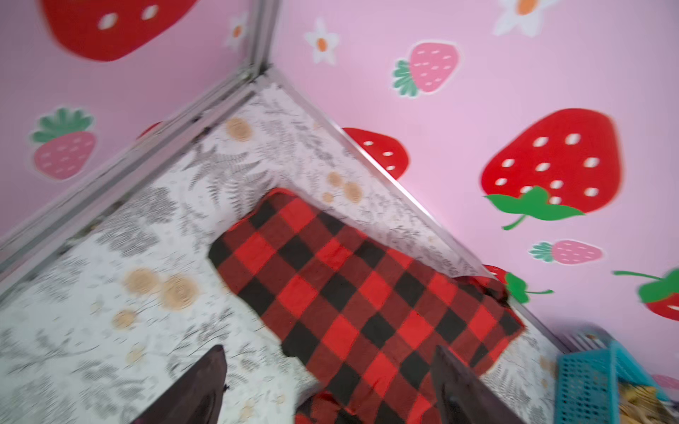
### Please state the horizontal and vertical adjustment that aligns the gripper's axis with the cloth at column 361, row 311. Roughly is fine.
Right: 5 cm; down: 17 cm.

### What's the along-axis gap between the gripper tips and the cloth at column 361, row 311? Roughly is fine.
19 cm.

